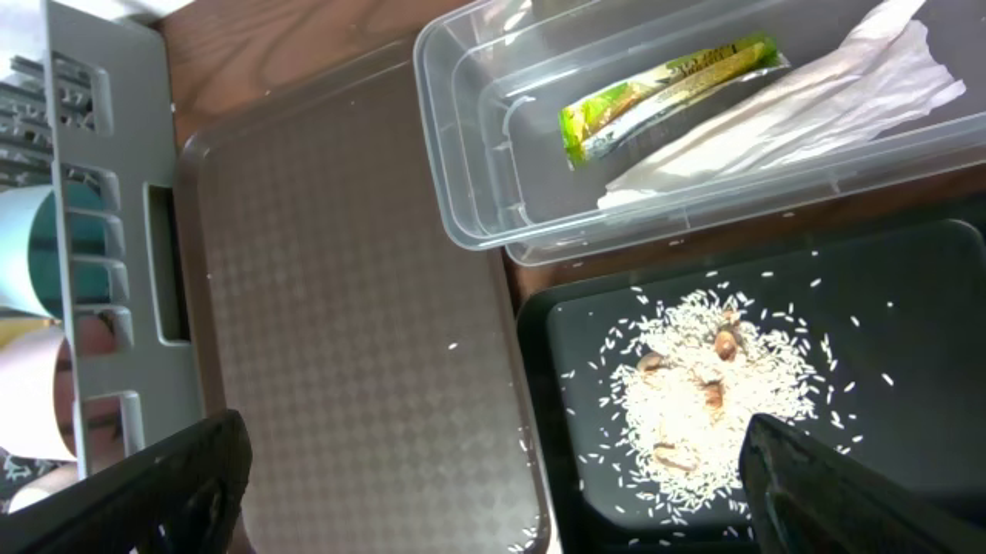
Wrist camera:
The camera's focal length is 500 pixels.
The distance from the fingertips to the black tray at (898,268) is 12 in.
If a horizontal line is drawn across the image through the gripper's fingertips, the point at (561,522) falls below it.
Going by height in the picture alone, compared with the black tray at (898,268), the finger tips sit lower.
